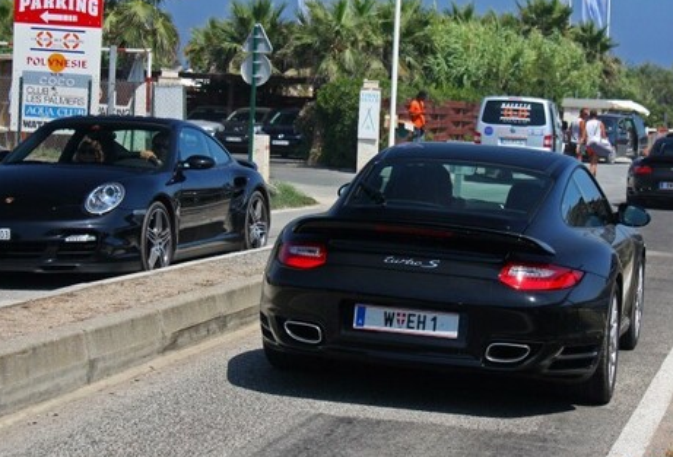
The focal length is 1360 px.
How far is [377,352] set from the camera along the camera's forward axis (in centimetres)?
717

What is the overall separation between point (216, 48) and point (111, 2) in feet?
24.5

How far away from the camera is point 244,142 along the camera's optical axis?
131 feet

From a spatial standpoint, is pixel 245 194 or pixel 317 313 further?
pixel 245 194

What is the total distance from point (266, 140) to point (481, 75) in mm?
26580

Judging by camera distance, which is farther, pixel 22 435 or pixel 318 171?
pixel 318 171

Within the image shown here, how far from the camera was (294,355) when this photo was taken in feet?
25.8

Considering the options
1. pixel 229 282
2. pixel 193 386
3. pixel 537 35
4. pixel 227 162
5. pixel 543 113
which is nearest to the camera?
pixel 193 386

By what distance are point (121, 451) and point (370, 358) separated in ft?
5.00

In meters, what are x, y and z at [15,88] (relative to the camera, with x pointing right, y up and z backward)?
(-5.30, 2.32, -22.57)

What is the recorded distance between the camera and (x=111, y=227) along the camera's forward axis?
10907 mm

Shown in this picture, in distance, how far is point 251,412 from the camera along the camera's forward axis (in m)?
7.15

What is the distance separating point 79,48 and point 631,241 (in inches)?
595

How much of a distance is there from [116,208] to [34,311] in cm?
270

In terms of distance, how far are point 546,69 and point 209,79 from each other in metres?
12.6

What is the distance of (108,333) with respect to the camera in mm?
7907

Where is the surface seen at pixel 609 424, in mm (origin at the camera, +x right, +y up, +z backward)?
(1452, -1041, -7189)

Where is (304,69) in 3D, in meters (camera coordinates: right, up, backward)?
(-1.05, 5.22, -44.50)

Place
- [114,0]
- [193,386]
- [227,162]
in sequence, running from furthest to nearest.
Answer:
[114,0] > [227,162] > [193,386]

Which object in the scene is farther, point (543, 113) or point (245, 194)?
point (543, 113)

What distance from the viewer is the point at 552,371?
7.12m

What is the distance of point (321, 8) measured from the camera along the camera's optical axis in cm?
4401

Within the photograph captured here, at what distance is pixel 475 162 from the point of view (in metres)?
8.20
